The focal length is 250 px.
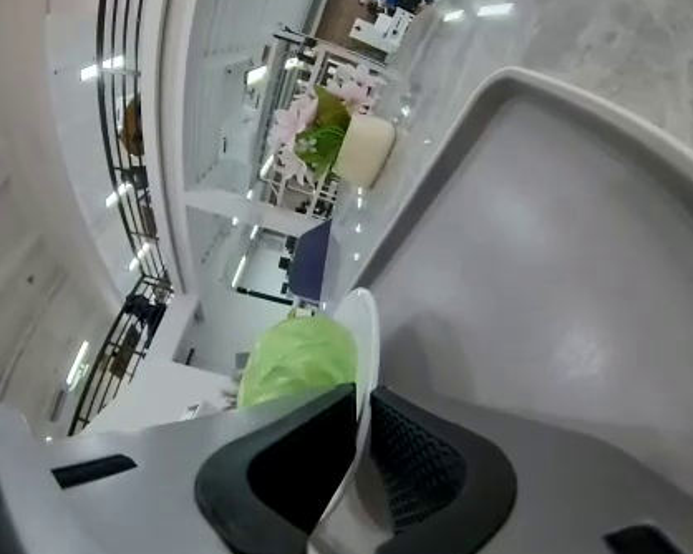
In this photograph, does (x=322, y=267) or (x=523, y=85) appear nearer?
(x=523, y=85)

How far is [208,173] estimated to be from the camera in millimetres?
3274

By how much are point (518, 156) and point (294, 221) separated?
10.202ft

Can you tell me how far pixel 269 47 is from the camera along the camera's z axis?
1717mm

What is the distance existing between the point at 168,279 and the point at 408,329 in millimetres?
5364

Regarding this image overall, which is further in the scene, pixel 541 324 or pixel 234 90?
pixel 234 90

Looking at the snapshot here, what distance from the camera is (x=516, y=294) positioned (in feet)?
0.31

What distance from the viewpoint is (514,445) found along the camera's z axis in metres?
0.08

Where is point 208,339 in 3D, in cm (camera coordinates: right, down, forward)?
(-266.2, 120.3, 445.1)

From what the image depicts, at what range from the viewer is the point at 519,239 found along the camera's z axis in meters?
0.10

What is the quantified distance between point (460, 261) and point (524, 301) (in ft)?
0.17

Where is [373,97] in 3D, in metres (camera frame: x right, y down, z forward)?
(0.045, -0.317, 0.379)

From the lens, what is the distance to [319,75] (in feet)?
6.38

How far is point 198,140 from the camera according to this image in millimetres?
2671

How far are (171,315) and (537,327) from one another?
4.98 meters

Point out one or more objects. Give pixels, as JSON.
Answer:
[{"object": "vegetable", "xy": [297, 357]}]

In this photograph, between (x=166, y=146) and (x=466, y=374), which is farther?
(x=166, y=146)

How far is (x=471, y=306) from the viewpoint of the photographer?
12.1 cm
